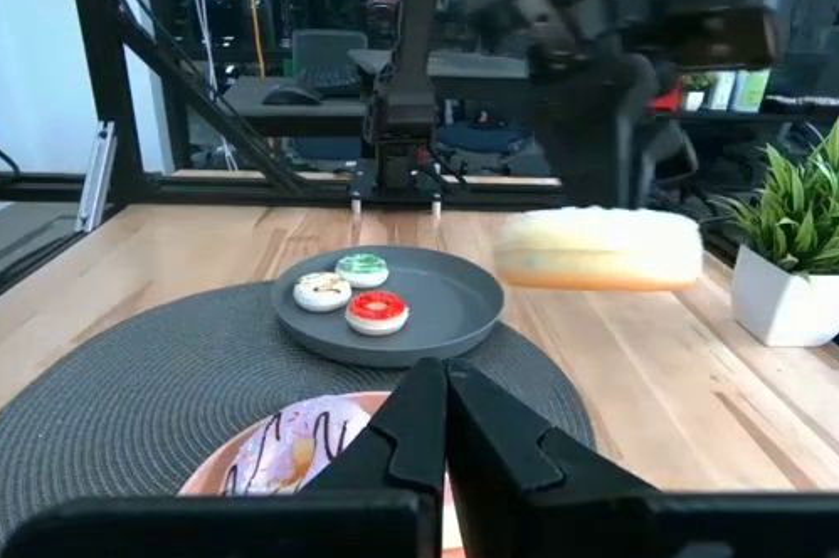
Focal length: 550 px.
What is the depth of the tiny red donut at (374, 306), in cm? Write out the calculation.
Actual span ≈ 4.4 cm
Edges: (348, 306), (404, 306)
Apparent span = 404 − 348 = 56 px
Depth = focal length × actual span / apparent span = 550 × 4.4 / 56 = 43.2 cm
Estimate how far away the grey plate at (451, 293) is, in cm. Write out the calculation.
Actual span ≈ 18.7 cm
Edges: (274, 307), (501, 307)
Apparent span = 501 − 274 = 227 px
Depth = focal length × actual span / apparent span = 550 × 18.7 / 227 = 45.3 cm
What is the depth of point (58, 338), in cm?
42.2
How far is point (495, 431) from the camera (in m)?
0.07
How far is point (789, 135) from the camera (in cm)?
236.5
